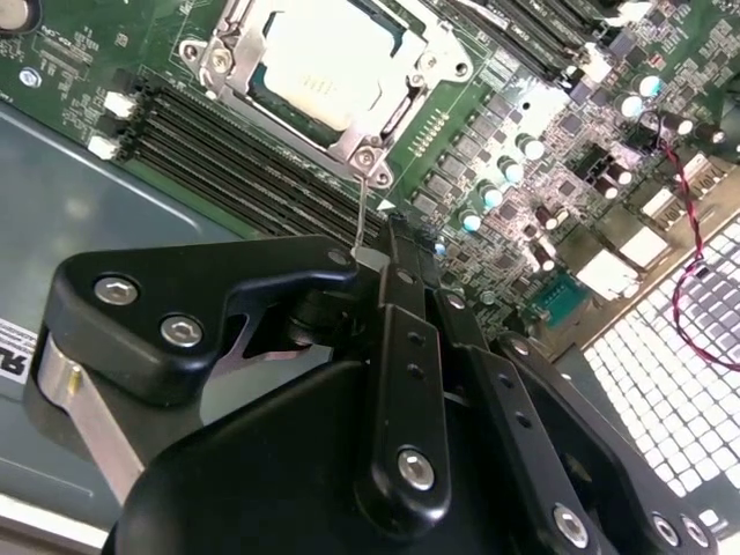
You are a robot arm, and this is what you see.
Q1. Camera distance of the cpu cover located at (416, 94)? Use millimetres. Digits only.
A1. 186

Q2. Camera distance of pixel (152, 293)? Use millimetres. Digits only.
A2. 75

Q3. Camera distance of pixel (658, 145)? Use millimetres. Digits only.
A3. 181

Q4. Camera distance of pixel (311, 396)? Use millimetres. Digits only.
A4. 76

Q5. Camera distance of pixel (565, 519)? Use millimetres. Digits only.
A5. 65

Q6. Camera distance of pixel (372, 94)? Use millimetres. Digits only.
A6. 184

